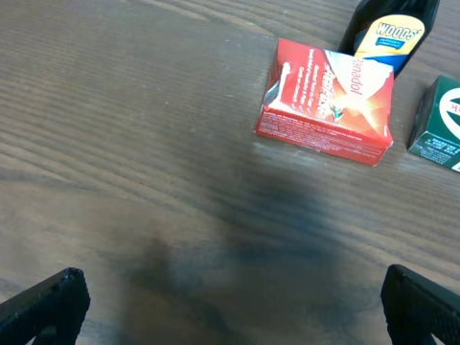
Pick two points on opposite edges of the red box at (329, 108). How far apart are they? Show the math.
Physical span ≈ 7.1 cm
Opposite edges: (320, 150), (343, 53)
Span in the image = √((343 − 320)² + (150 − 53)²) = 100 px
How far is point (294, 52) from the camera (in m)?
0.218
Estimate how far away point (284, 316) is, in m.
0.169
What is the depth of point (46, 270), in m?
0.172
